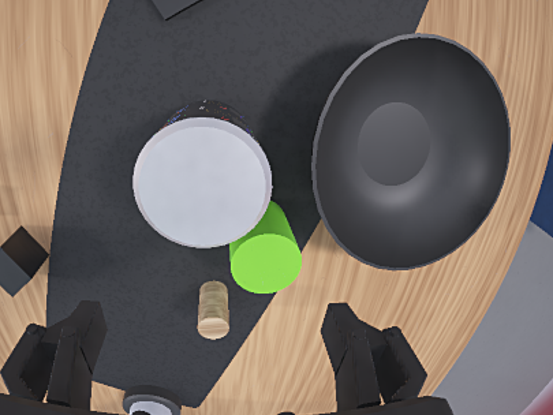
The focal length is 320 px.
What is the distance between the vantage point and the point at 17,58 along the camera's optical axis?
0.194m

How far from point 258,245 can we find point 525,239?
6.566 ft

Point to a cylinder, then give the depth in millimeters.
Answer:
[266, 254], 235 millimeters

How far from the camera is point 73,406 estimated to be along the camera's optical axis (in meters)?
0.064

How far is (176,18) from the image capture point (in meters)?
0.214

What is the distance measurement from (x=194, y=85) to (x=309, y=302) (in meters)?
0.253

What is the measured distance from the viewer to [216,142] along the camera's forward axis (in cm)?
15.3

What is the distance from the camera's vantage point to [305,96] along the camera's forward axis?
0.258 m

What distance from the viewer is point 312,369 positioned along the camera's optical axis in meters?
0.405

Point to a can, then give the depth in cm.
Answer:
(202, 176), 15.9 cm

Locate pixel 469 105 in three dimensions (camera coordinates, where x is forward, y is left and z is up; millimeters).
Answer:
(254, -180, 96)

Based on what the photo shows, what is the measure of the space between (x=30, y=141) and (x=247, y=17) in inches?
8.55

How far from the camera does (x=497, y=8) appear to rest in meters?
0.244

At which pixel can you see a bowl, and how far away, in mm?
[410, 152], 289 mm

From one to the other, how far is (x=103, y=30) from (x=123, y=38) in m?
0.020

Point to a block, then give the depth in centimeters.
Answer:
[17, 261], 22.6 centimeters

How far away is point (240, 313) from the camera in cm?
34.1

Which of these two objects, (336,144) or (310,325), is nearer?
(336,144)

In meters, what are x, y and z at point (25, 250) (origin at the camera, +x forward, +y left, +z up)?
(0.243, 0.242, -0.037)
